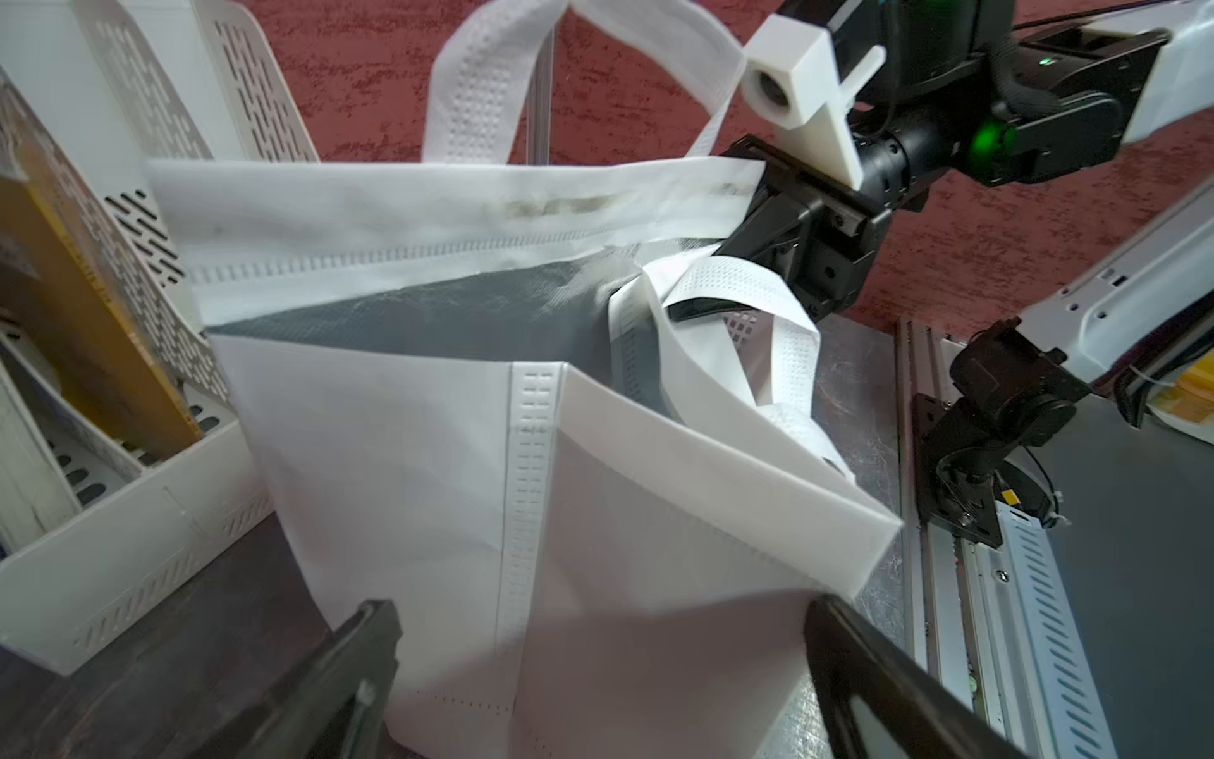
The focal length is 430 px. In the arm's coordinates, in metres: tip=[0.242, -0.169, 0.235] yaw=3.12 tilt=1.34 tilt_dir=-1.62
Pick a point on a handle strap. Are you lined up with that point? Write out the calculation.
Handle strap: at (735, 289)
Spot straight below the gripper: below the picture
Gap right in the picture ≈ 0.064 m
Gap up in the picture ≈ 0.142 m
Picture right, in the arm's axes = (cos(yaw), sin(yaw)) = (cos(3.12), sin(3.12)) = (-1.000, 0.022)
Picture up, in the arm's axes = (-sin(yaw), cos(yaw)) = (-0.022, -1.000)
Move = gap right · picture right + gap up · picture up = 0.064 · (-1.000, 0.022) + 0.142 · (-0.022, -1.000) = (-0.067, -0.141) m
Goal = tip + move = (0.242, -0.169) + (-0.067, -0.141) = (0.175, -0.310) m
Length of the move = √((-0.067)² + (-0.141)²) = 0.156 m
Lined up (within 0.02 m)? 0.156 ≥ 0.02, so no
